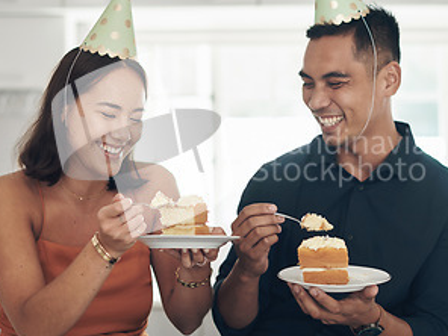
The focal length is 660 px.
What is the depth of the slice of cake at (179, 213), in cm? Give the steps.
Endpoints: (151, 207), (207, 207)
Actual span ≈ 11.6 cm
Apparent span = 207 - 151 = 56 px
Distance from the camera = focal length · actual span / apparent span = 660 · 11.6 / 56 = 136.7 cm
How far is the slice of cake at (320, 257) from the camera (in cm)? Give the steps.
Endpoints: (298, 260), (348, 260)
Actual span ≈ 9.9 cm
Apparent span = 348 - 298 = 50 px
Distance from the camera = focal length · actual span / apparent span = 660 · 9.9 / 50 = 130.7 cm
